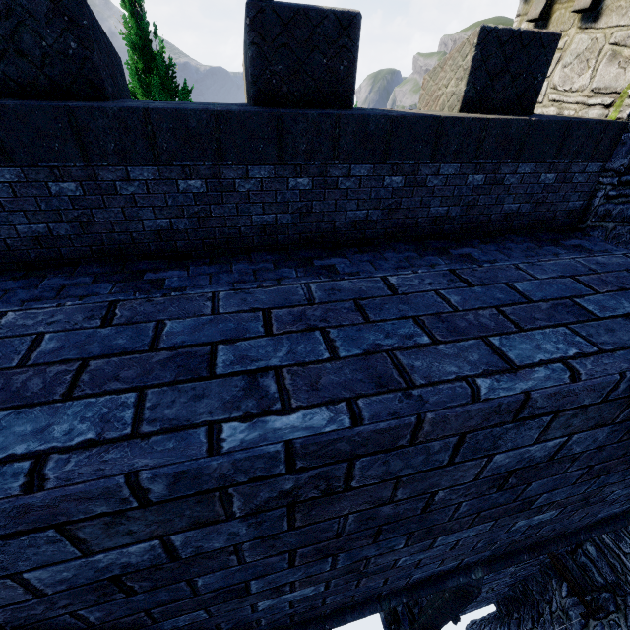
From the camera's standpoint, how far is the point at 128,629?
5.23 feet

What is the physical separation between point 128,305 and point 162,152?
2.78 m

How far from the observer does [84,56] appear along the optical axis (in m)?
3.37

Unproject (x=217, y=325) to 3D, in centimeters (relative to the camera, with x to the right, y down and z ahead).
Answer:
(-44, 5, 142)

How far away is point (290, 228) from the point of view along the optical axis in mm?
4383

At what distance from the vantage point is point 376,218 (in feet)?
15.1

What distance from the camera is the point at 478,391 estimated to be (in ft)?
3.85

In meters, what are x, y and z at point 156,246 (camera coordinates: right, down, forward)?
(-2.06, -0.88, 4.07)

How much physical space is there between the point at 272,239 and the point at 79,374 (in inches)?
138

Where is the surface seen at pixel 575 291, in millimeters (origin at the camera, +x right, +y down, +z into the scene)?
(1483, -132, 1794)

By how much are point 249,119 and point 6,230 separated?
9.93 feet

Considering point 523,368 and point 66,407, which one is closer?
point 66,407

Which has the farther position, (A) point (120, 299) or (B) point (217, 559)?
(A) point (120, 299)

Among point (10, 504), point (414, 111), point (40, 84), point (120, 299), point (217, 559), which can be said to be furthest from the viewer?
point (414, 111)

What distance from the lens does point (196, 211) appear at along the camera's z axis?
13.0 ft

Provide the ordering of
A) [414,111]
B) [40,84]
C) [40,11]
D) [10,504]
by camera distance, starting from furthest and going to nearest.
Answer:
1. [414,111]
2. [40,84]
3. [40,11]
4. [10,504]

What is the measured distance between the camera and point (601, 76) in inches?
201

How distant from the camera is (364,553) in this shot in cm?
183

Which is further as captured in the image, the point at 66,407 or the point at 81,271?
the point at 81,271

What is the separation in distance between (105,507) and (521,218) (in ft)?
20.8

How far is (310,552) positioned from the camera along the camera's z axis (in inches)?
63.1

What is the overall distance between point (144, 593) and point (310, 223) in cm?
399

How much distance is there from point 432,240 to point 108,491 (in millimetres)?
5119
